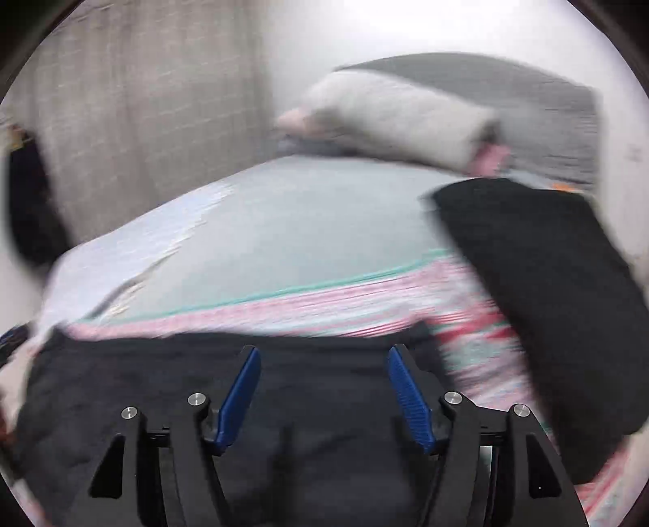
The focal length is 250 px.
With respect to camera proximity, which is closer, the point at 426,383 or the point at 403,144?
the point at 426,383

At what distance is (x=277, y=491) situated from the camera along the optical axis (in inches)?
6.23

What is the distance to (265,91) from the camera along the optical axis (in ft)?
6.17

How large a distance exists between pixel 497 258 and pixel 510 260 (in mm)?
23

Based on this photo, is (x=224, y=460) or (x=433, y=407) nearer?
(x=433, y=407)

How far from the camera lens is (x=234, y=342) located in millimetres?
312

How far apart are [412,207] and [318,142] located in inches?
34.75

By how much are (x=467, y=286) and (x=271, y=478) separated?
0.36m

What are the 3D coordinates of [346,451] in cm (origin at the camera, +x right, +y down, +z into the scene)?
(1.8, 14.9, 18.5)

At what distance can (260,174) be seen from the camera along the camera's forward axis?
1112 mm

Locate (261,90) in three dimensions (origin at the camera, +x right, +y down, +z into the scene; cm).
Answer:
(-63.7, -187.7, 184.6)

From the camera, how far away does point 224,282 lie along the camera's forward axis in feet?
1.47

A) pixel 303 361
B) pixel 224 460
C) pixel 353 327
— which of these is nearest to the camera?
pixel 224 460

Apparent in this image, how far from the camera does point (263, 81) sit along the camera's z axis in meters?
1.81

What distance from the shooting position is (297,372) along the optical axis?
26.1 cm

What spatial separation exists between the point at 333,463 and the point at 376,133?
1.22 metres

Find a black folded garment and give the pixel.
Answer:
[547, 283]

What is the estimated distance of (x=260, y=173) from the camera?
3.756 ft
